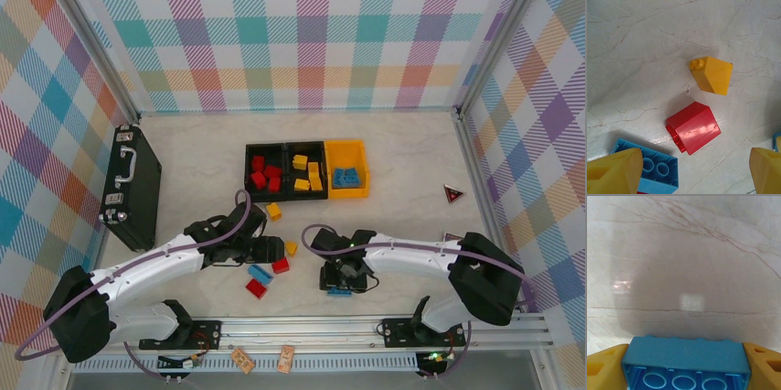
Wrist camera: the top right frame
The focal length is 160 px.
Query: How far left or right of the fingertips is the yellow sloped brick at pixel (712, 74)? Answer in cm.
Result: Right: 1.6 centimeters.
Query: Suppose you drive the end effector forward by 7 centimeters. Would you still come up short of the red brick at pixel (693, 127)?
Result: No.
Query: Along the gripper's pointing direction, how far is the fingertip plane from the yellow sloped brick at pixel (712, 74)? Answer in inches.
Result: 2.9 inches.
